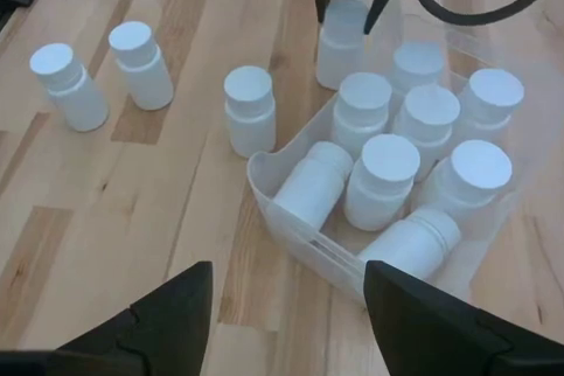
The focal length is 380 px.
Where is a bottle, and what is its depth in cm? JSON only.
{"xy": [58, 69], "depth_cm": 29.9}
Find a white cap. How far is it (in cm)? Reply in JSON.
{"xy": [133, 46], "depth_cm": 30.5}
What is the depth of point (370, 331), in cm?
26.0
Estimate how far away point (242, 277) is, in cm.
28.3
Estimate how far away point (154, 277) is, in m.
0.287
